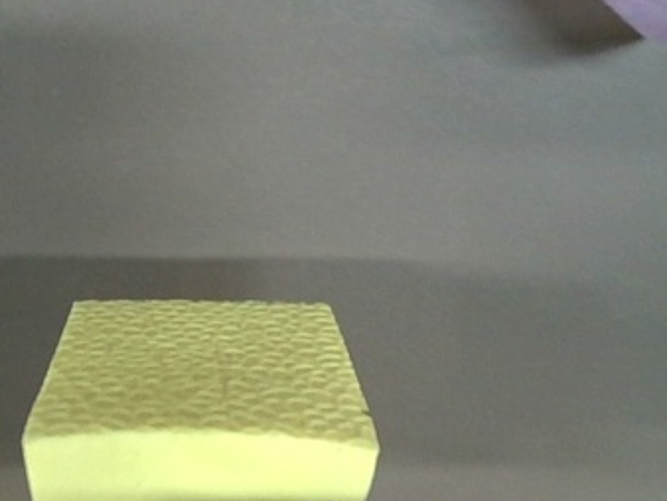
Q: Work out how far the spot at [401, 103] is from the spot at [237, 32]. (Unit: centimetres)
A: Somewhere around 5.0 centimetres.
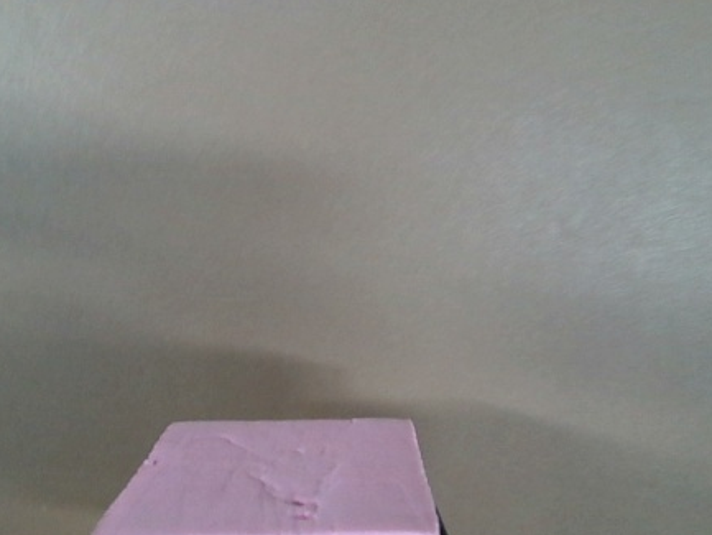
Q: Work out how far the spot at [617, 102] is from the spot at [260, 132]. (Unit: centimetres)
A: Somewhere around 11.6 centimetres.
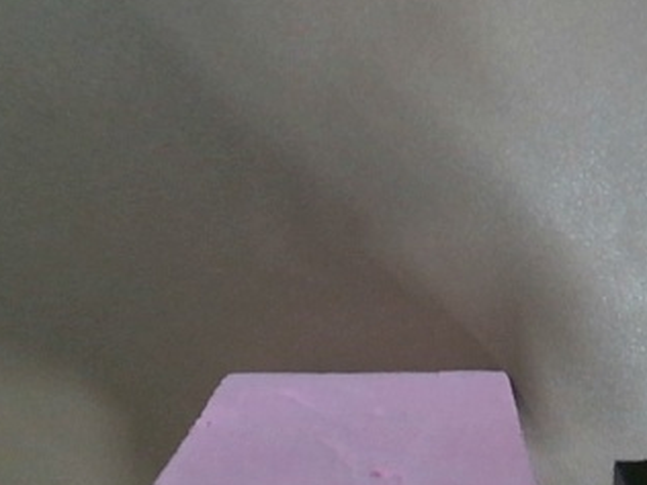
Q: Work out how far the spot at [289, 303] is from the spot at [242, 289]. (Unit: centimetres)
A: Somewhere around 1.1 centimetres.
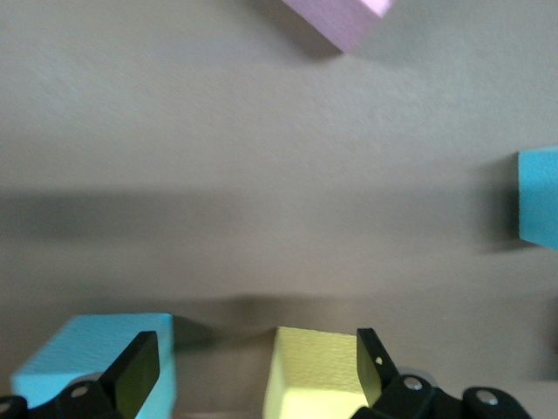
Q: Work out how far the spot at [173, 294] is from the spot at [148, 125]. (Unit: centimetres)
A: Somewhere around 10.4 centimetres.
